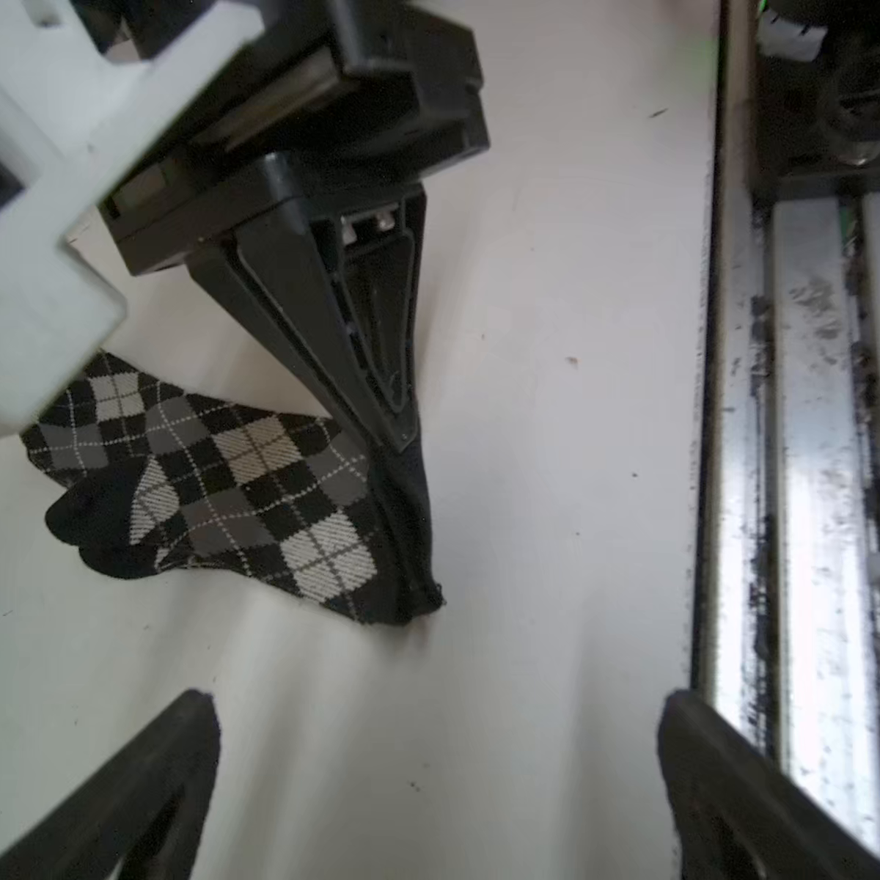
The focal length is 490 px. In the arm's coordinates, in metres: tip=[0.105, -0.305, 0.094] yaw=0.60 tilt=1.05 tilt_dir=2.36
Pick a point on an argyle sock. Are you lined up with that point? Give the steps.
Argyle sock: pixel (240, 488)
Going straight down, the gripper lands at: (511, 739)
Error right in the picture ~ -0.120 m
Error up in the picture ~ 0.099 m
Picture right, in the arm's axes = (cos(yaw), sin(yaw)) = (cos(0.60), sin(0.60)) = (0.825, 0.565)
Picture up, in the arm's axes = (-sin(yaw), cos(yaw)) = (-0.565, 0.825)
Move = error right * picture right + error up * picture up = -0.120 * (0.825, 0.565) + 0.099 * (-0.565, 0.825) = (-0.155, 0.014) m
New position = tip + move = (0.105, -0.305) + (-0.155, 0.014) = (-0.050, -0.291) m
Distance to move = sqrt((-0.155)**2 + 0.014**2) = 0.156 m
Lined up (within 0.02 m)? 0.156 >= 0.02, so no
